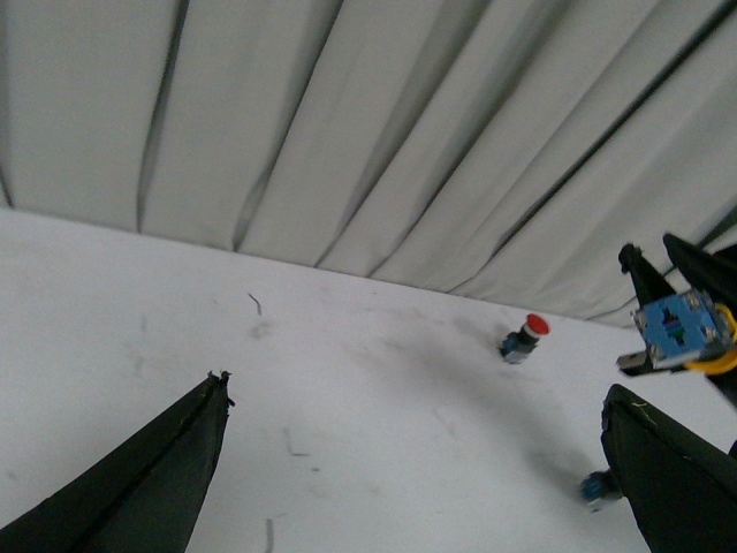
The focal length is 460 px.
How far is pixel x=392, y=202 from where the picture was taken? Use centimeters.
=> ~56.1 centimeters
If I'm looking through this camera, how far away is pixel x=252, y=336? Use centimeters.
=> ~51.1 centimeters
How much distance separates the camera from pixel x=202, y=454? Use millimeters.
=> ~87 millimeters
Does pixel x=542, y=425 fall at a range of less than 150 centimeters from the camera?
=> yes
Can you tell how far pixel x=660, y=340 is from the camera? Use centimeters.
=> ~24.4 centimeters
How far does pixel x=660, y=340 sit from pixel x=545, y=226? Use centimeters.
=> ~42.0 centimeters
